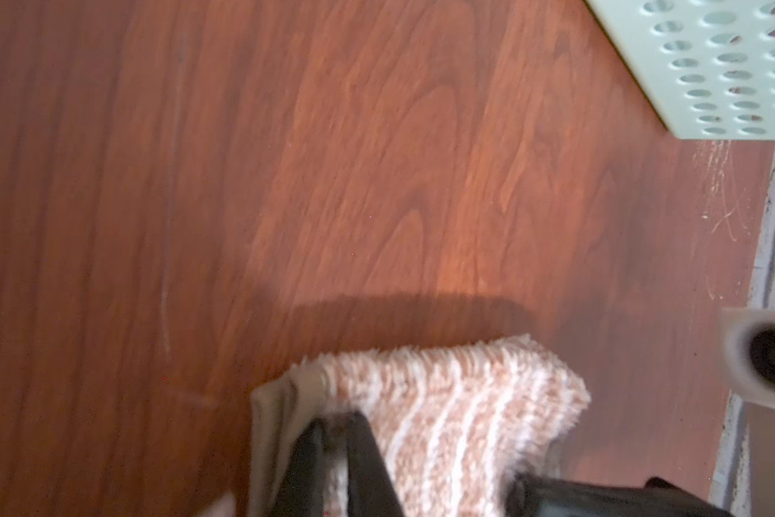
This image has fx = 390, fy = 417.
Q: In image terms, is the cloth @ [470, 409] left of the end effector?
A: no
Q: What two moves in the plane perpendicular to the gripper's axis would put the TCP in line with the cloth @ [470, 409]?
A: 1.6 in right, 0.9 in down
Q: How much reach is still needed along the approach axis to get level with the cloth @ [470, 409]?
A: approximately 0.8 in
